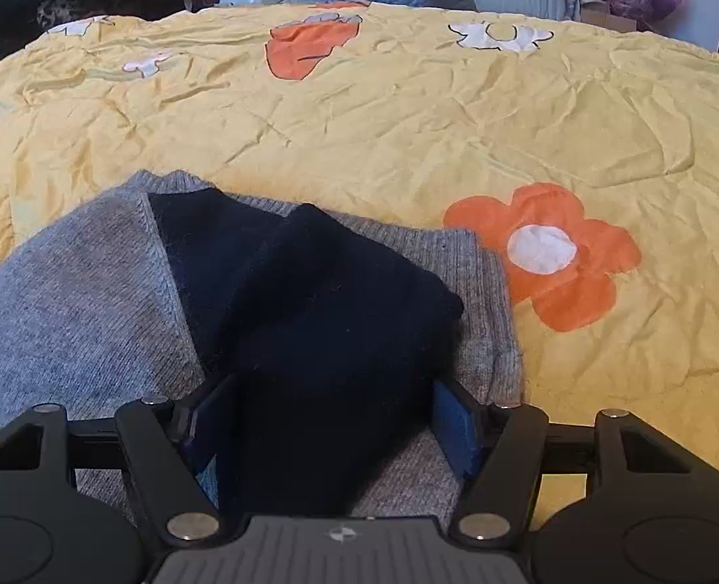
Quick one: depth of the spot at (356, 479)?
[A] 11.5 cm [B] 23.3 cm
[A]
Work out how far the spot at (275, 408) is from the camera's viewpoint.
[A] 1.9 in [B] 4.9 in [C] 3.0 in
[B]
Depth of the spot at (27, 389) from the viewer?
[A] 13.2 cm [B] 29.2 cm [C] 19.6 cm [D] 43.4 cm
[A]
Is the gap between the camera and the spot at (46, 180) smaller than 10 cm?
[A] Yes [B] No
[B]
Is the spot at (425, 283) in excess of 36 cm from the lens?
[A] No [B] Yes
[A]
